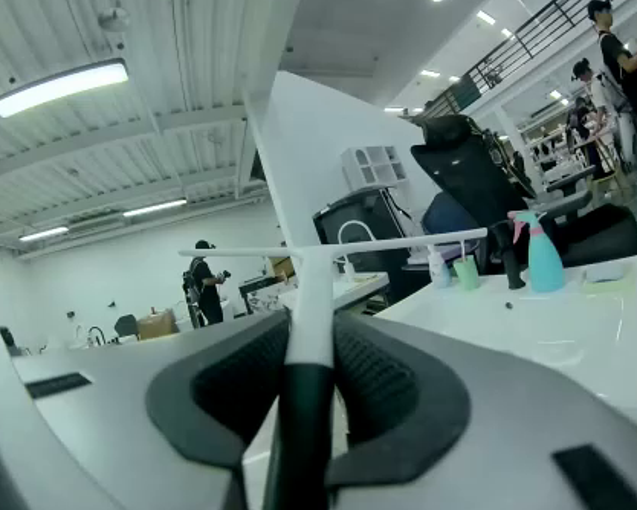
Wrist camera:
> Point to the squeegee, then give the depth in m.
(315, 275), 0.12 m
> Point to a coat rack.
I can't find the coat rack in this picture.
